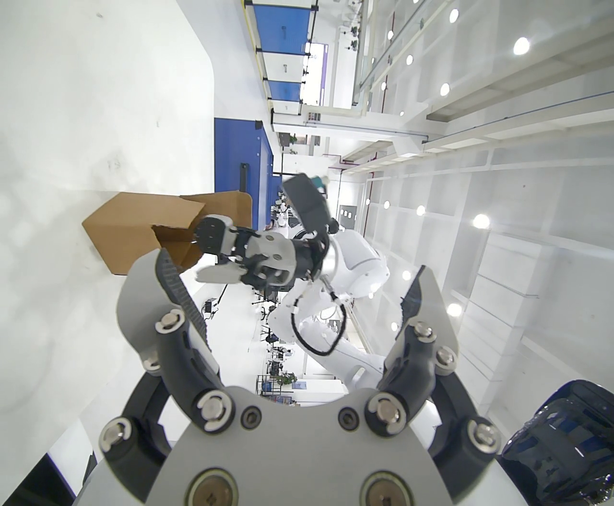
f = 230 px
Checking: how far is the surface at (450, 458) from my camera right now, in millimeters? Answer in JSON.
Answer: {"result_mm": 59}
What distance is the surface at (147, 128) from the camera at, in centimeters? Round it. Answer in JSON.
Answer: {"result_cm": 35}
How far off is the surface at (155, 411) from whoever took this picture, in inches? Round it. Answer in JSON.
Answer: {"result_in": 3}
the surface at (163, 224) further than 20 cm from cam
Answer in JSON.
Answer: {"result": true}
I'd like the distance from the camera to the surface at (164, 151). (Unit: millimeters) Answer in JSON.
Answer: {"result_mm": 402}
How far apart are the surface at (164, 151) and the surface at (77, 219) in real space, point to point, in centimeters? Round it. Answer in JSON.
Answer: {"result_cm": 22}
